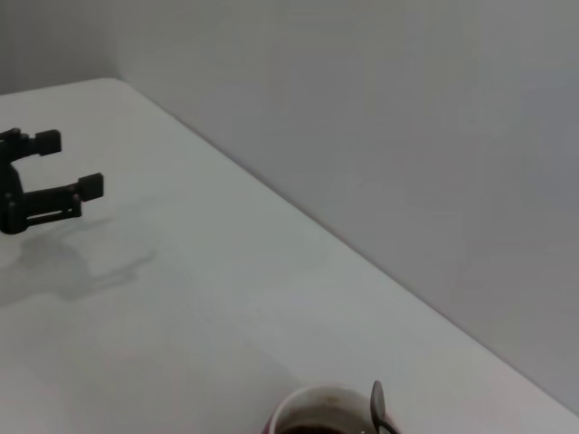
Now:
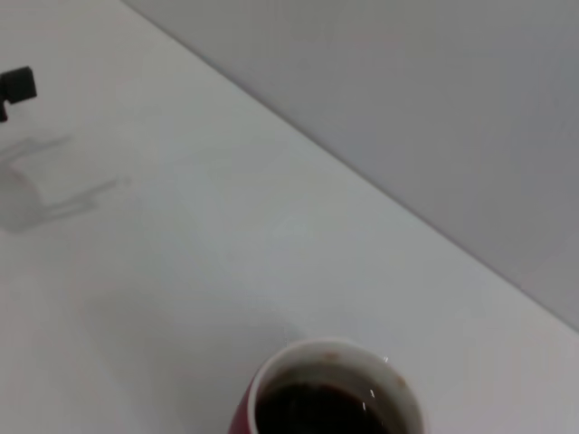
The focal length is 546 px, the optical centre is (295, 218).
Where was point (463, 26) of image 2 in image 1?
[435, 140]
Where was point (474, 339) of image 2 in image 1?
[451, 393]
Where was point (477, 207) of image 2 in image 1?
[452, 281]
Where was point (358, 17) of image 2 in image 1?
[353, 127]
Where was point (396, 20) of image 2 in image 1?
[383, 132]
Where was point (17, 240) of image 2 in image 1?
[72, 305]
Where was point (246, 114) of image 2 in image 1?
[258, 197]
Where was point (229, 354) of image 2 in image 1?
[247, 403]
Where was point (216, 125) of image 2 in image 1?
[233, 207]
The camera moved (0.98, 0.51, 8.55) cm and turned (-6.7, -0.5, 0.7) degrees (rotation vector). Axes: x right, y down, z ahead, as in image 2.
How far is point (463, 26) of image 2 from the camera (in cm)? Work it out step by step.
Same point in image 1: (435, 140)
Lens distortion: small
Without the rotation = (435, 140) rotated by (6.7, 0.5, -0.7) degrees = (442, 71)
Shift in y = 71 - 26 = 45 px
Pixels from centre = 71 - 218 = -147 px
Depth = (focal length * move down - pixels from centre * move ahead) / shift = (546 * 0.51 - (-147) * 8.55) / 45 = (278.46 - (-1256.85)) / 45 = 1535.31 / 45 = 34.1 cm
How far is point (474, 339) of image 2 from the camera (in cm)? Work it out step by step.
Same point in image 1: (451, 393)
Lens distortion: small
Without the rotation = (451, 393) rotated by (6.7, 0.5, -0.7) degrees = (453, 323)
Shift in x = 453 - 474 = -21 px
Pixels from centre = 453 - 295 = 158 px
Depth = (focal length * move right - pixels from centre * move ahead) / shift = (546 * 0.98 - 158 * 8.55) / (-21) = (535.08 - 1350.9) / (-21) = -815.82 / (-21) = 38.8 cm
